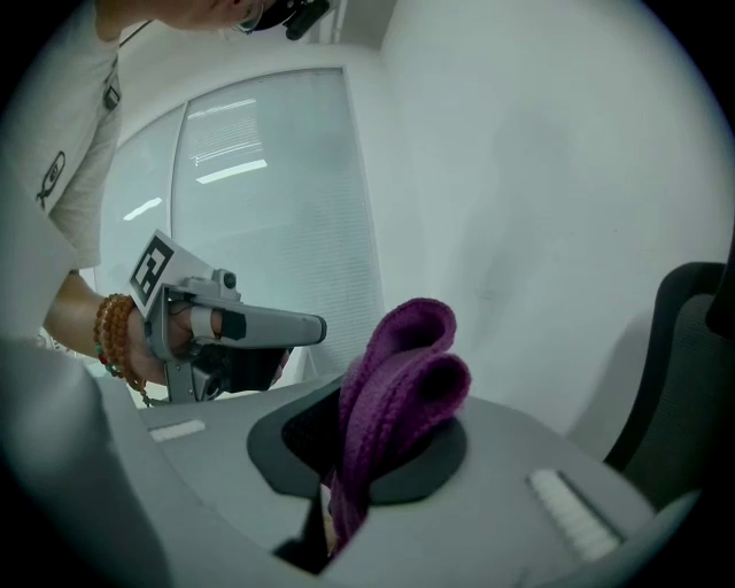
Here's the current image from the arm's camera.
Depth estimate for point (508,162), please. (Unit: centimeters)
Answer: Close to 38.0 centimeters.
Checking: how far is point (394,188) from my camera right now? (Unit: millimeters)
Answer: It's 889 millimeters away.
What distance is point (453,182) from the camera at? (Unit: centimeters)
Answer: Its depth is about 64.9 centimeters.
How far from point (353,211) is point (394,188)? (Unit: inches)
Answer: About 10.7 inches.
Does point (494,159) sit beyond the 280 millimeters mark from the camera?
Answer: Yes
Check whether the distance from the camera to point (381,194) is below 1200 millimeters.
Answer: Yes
